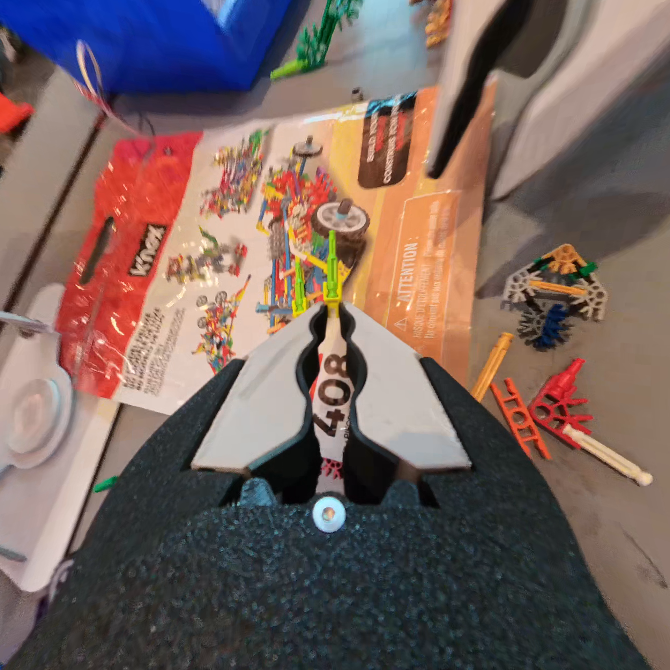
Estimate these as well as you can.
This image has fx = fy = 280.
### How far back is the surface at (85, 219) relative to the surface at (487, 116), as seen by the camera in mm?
133 mm.

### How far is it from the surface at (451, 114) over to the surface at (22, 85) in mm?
3950 mm.

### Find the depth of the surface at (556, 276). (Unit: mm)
148 mm.

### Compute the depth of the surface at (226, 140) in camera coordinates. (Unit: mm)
246 mm.

